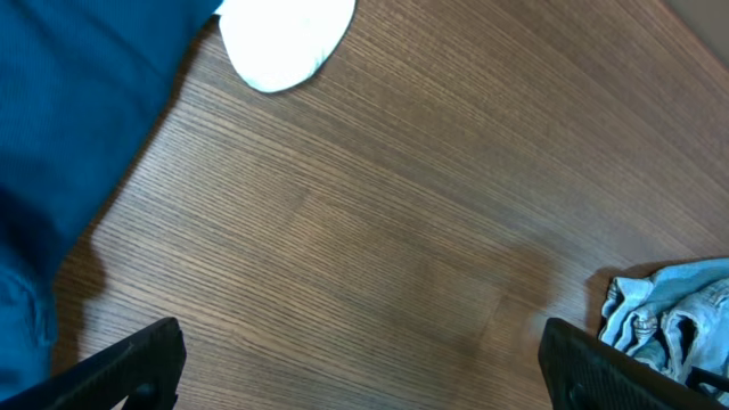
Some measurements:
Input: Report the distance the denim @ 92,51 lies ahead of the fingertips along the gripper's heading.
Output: 10.4 cm more.
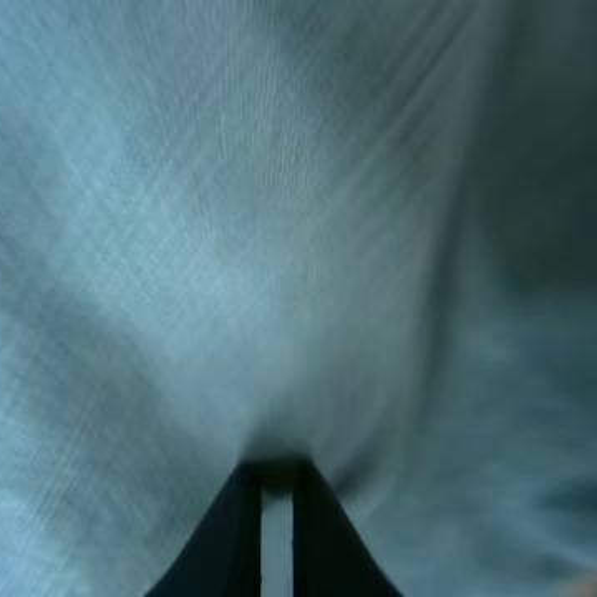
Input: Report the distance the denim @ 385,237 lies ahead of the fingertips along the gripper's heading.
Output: 2.1 cm more.
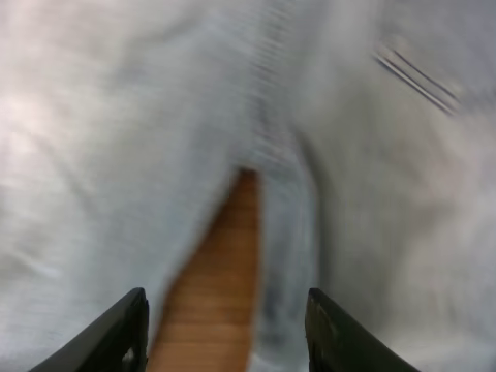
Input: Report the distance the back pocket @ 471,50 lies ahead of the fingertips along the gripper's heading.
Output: 15.4 cm more.
